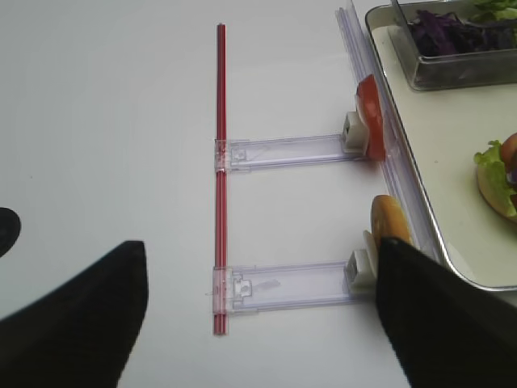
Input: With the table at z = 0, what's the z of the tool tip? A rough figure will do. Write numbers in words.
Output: twenty-one centimetres
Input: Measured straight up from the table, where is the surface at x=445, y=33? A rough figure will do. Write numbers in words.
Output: four centimetres
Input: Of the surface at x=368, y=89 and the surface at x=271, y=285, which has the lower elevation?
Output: the surface at x=271, y=285
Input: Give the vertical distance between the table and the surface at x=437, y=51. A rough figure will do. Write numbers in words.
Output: four centimetres
